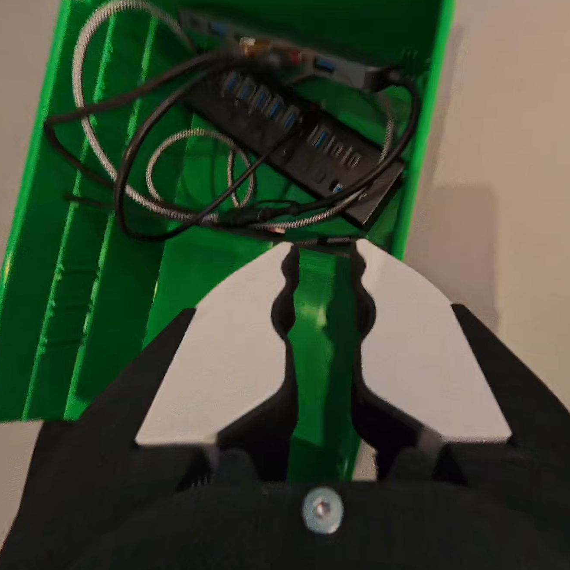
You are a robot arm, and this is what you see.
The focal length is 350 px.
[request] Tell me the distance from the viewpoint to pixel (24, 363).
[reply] Approximately 23.3cm.
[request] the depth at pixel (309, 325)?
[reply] Approximately 24.8cm.
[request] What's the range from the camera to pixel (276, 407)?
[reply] Approximately 7.3cm.
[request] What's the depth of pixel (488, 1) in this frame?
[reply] Approximately 20.2cm.
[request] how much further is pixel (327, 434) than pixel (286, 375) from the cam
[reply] Approximately 16.5cm.
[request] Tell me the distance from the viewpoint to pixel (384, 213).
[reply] Approximately 22.1cm.
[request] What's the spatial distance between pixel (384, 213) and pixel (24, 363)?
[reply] Approximately 23.7cm.
